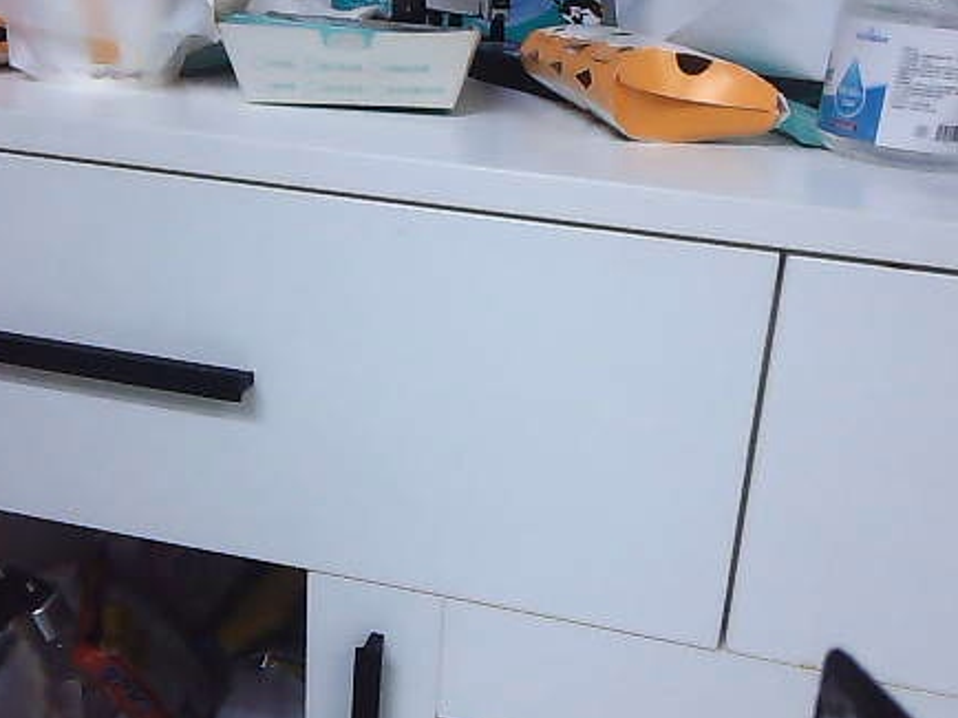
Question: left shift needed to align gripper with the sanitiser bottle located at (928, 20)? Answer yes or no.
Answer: No.

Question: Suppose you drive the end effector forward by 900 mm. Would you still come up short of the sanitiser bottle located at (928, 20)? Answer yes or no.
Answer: No.

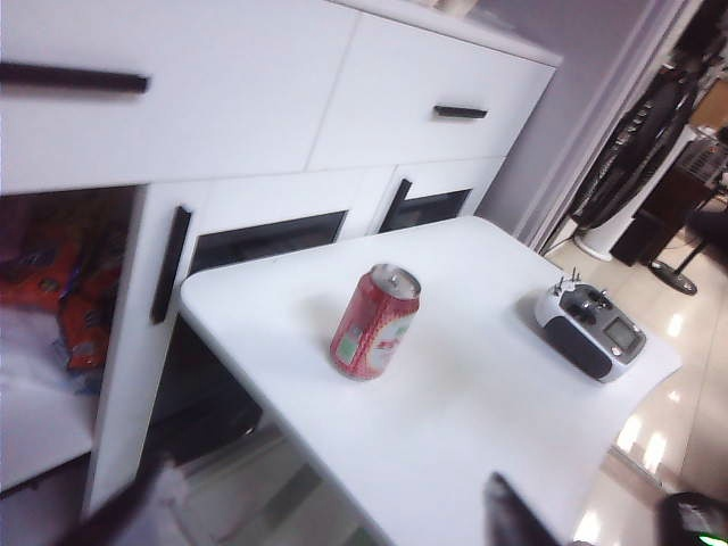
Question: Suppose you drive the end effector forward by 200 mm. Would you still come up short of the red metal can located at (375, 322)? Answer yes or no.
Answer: Yes.

